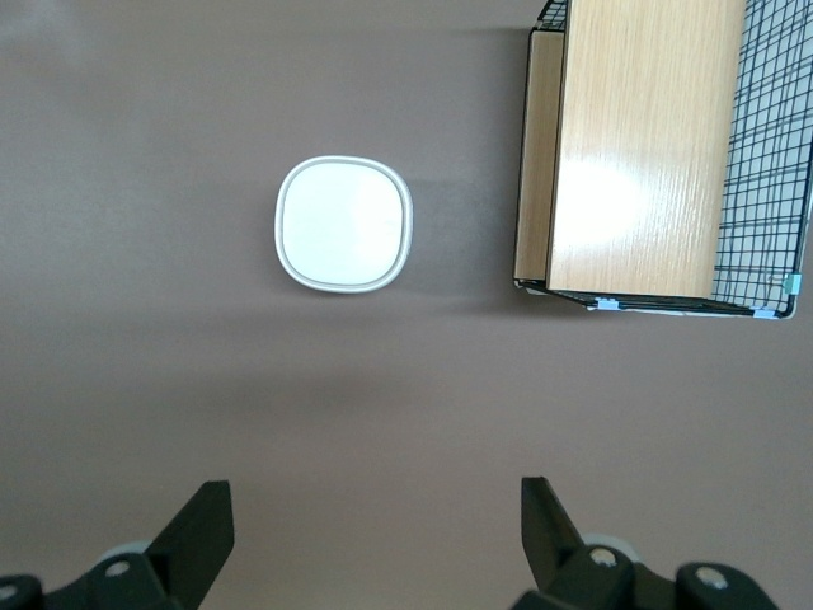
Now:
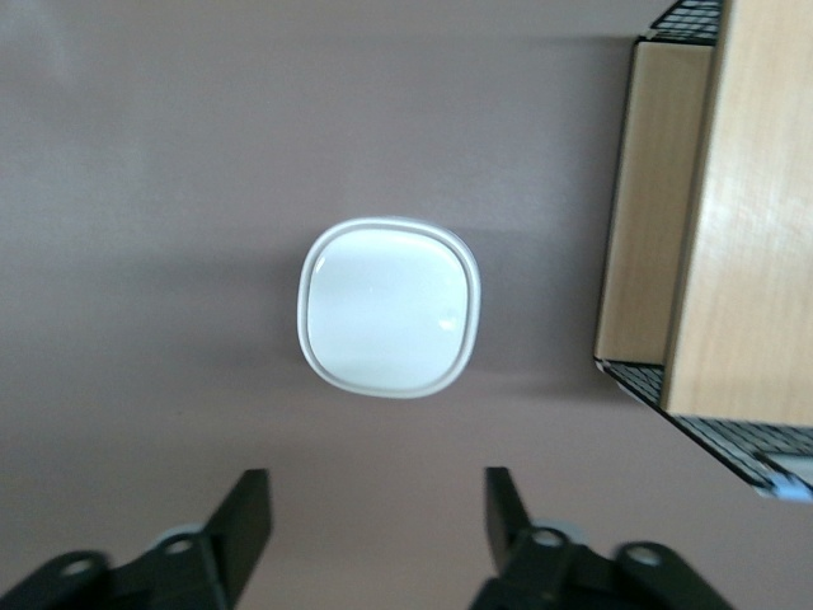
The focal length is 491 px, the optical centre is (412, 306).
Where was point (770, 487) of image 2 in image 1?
[595, 304]
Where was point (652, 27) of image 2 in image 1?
[539, 19]
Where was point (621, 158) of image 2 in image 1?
[524, 120]
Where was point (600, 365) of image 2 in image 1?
[517, 282]
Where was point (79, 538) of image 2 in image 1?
[90, 454]
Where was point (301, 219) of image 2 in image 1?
[276, 175]
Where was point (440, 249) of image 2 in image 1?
[380, 176]
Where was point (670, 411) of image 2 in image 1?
[550, 286]
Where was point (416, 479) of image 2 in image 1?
[375, 388]
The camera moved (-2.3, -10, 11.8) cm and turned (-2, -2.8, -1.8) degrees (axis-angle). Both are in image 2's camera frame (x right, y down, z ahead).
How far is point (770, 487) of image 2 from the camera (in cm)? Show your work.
Same point in image 1: (595, 304)
Lens distortion: small
Corrected for the turn = (595, 304) rotated by (2, 2.8, 1.8) degrees = (623, 293)
Disparity in y = 293 - 487 = -194 px
Pixels from centre = 293 - 306 = -13 px
Depth = (focal length × move down - pixels from centre × move ahead) / disparity = (491 × (-10) - (-13) × 11.8) / (-194) = (-4910 - (-153.4)) / (-194) = -4756.6 / (-194) = 24.5 cm
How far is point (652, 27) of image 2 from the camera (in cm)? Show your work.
Same point in image 1: (539, 19)
Lens distortion: small
Corrected for the turn = (539, 19) rotated by (2, 2.8, 1.8) degrees = (578, -4)
Disparity in x = 578 - 652 = -74 px
Pixels from centre = 578 - 412 = 166 px
Depth = (focal length × move right - pixels from centre × move ahead) / disparity = (491 × (-2.3) - 166 × 11.8) / (-74) = (-1129.3 - 1958.8) / (-74) = -3088.1 / (-74) = 41.7 cm
